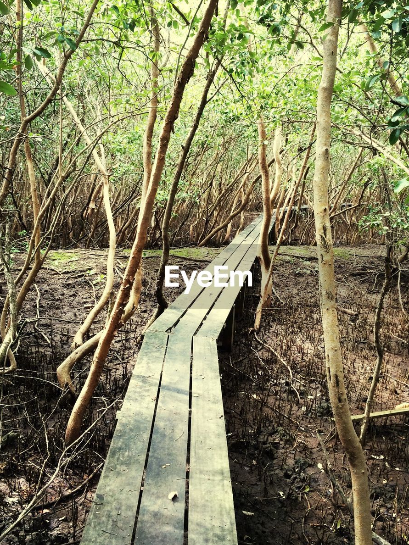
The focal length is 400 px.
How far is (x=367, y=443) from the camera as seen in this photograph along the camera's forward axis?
11.3 ft

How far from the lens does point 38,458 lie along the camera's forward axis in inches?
109

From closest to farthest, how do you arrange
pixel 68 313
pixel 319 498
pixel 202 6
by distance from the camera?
pixel 319 498 → pixel 68 313 → pixel 202 6

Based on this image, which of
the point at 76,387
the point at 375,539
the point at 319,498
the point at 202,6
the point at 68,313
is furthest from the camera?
the point at 202,6

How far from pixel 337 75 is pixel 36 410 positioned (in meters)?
4.95

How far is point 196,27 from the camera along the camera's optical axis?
3134mm

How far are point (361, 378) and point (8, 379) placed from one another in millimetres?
3687

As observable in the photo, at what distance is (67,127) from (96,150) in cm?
232

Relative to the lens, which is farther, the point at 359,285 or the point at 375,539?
the point at 359,285

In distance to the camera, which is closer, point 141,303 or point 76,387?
point 76,387

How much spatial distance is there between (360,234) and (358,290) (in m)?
3.89

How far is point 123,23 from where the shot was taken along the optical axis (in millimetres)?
2843

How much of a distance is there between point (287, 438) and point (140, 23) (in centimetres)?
354

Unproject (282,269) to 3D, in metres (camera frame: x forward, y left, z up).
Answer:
(8.53, -1.66, 0.07)

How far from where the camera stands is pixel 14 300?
3.10 m

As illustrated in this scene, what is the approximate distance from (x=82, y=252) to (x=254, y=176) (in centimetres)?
917

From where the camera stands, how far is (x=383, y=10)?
6.75 feet

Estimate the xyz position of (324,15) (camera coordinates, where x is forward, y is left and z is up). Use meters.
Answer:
(2.67, -0.80, 1.71)

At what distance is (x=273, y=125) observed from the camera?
4.79m

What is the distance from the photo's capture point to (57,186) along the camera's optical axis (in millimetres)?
3135

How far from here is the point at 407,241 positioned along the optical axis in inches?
208

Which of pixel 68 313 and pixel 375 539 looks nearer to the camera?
pixel 375 539

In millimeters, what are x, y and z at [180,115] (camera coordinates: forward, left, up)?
(7754, 458, 3028)
